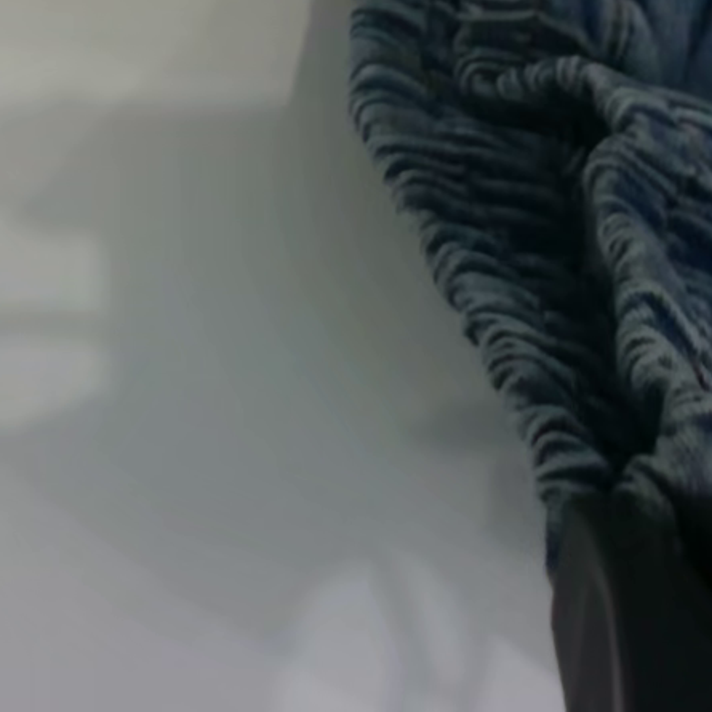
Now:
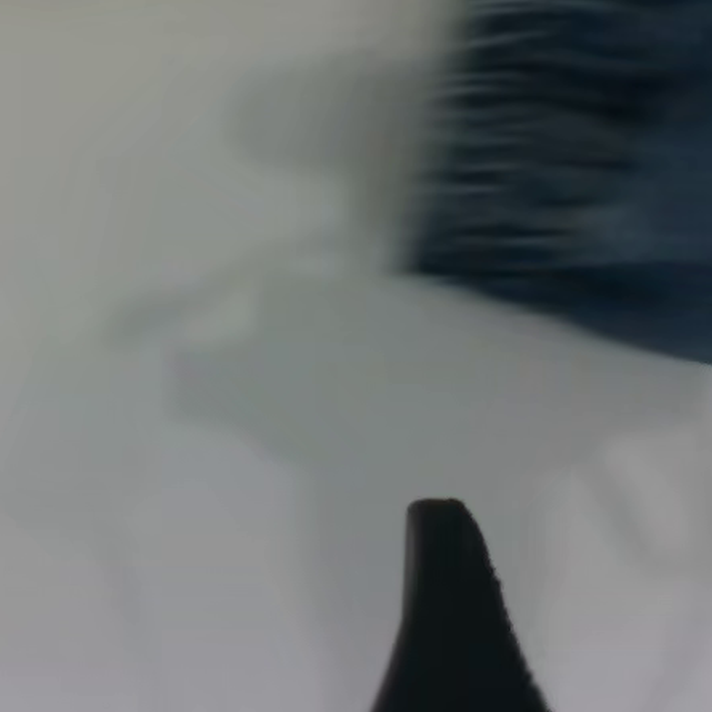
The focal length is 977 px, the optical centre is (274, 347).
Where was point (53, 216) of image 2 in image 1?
out of view
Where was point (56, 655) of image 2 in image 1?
out of view
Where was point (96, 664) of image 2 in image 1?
out of view
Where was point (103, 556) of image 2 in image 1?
out of view
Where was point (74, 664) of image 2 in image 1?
out of view
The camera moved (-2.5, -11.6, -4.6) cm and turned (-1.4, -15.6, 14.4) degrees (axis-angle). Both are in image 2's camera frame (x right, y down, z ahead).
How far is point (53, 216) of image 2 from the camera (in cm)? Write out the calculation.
Same point in image 1: out of view, so can't triangulate
Estimated depth ≈ 28.3 cm
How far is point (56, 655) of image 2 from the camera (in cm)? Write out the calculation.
Same point in image 1: out of view, so can't triangulate
Estimated depth ≈ 27.0 cm
